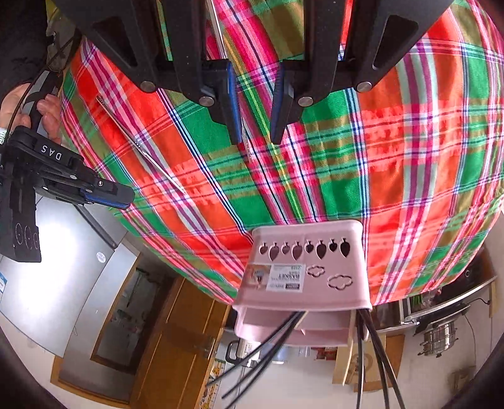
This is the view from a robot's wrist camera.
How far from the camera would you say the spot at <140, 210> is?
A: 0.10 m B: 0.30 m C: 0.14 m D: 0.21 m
B
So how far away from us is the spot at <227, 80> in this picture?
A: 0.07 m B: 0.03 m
A
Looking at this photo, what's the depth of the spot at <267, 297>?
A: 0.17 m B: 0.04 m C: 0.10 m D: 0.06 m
A
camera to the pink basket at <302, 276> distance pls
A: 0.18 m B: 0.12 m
A
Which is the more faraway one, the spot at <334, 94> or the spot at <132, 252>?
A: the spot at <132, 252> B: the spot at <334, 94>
A
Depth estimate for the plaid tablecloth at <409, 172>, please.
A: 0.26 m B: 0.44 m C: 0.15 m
C
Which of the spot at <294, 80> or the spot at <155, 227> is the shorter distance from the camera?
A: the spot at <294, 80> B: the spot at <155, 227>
A
